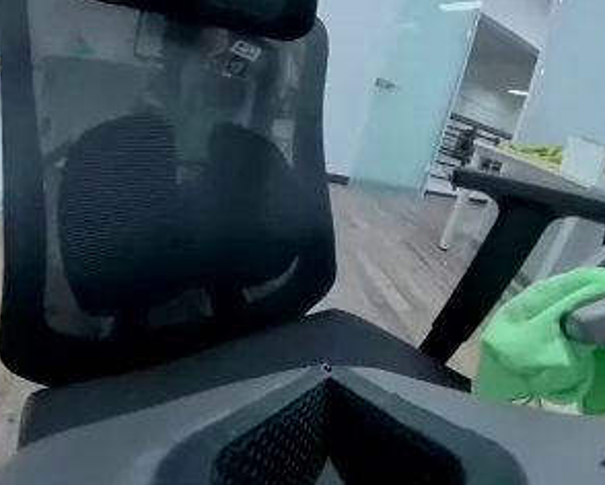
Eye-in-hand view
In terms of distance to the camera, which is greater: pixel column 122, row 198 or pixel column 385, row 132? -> pixel column 385, row 132
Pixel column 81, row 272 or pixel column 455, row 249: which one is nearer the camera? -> pixel column 81, row 272
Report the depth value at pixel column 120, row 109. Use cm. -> 33.0 cm
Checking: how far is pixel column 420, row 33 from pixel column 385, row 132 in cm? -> 100.5 cm
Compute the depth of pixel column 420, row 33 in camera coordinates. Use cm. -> 238.1 cm
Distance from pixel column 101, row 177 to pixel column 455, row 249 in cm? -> 226.4 cm
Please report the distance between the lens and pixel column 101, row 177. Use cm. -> 31.6 cm
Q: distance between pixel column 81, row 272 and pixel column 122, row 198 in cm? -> 9.4 cm
